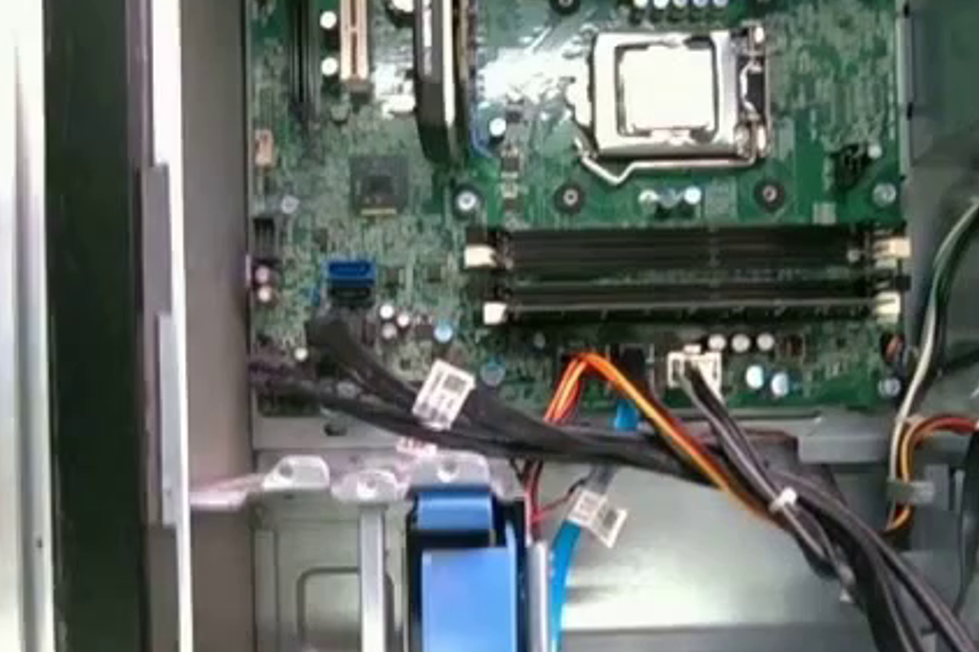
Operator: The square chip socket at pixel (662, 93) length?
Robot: Probably 0.073 m.
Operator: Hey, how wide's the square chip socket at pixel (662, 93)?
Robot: I'd put it at 0.048 m.
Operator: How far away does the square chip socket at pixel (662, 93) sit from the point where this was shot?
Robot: Its depth is about 0.339 m.
